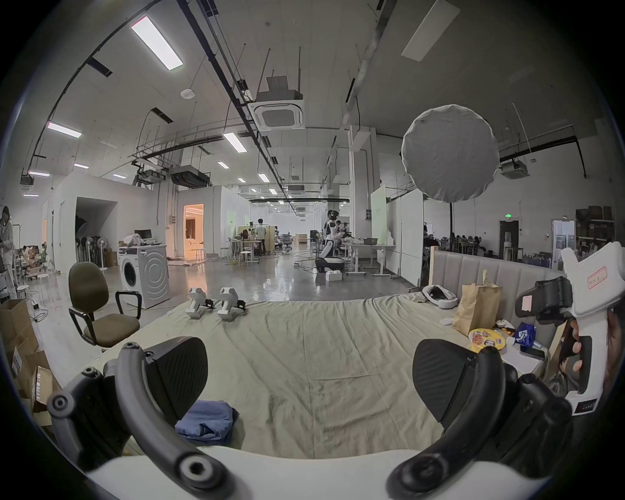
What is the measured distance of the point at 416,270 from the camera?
9.832 feet

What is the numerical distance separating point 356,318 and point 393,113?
6.50 metres

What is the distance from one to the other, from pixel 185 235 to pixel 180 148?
377.0 centimetres

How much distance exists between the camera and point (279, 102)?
2.52 m

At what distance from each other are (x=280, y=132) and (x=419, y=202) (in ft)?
20.04

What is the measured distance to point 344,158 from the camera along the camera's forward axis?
7.02 meters

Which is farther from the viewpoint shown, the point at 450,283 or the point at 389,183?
the point at 389,183

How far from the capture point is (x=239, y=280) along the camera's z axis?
12.733ft

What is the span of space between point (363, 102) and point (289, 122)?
3007 mm

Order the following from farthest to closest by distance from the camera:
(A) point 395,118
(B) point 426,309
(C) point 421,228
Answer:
(A) point 395,118, (C) point 421,228, (B) point 426,309

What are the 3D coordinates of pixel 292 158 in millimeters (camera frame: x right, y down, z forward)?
(-918, -4187, 7708)

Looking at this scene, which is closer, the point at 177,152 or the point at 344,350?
the point at 344,350

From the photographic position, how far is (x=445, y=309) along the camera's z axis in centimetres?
96.4

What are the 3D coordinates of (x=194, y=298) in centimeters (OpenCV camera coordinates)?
(-72.8, 29.7, 96.7)

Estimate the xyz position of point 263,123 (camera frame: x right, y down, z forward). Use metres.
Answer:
(-1.006, -2.612, 3.119)

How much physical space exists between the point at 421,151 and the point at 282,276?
3.76 m

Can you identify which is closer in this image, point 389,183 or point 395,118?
point 395,118

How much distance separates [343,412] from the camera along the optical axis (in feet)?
1.22

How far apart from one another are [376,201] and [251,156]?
5364 mm

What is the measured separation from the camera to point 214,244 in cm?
670.7

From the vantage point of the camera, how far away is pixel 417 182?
132.2 centimetres

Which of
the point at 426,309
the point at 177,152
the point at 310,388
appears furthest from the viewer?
the point at 177,152

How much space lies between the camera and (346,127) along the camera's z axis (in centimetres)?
574.6
